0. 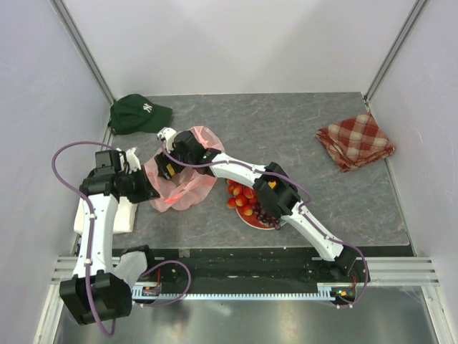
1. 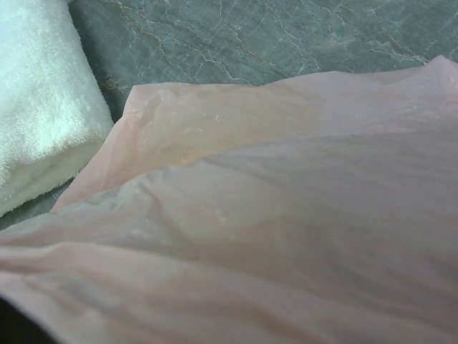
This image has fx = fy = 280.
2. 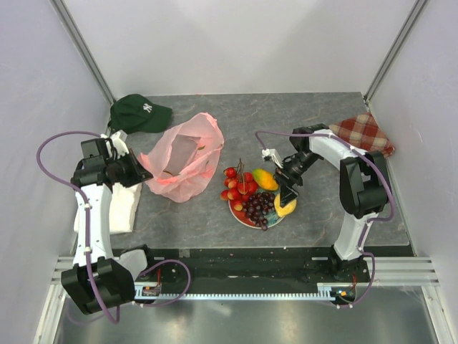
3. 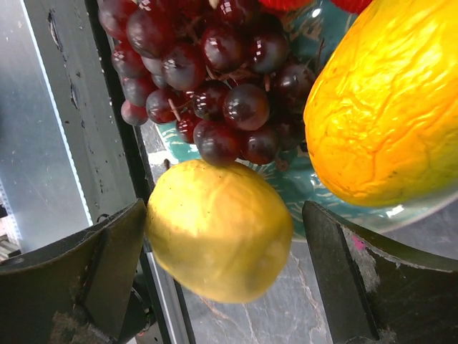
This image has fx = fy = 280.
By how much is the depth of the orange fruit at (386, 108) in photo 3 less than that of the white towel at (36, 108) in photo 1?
4.2 inches
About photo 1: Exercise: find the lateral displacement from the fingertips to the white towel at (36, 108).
Left by 5.1 inches
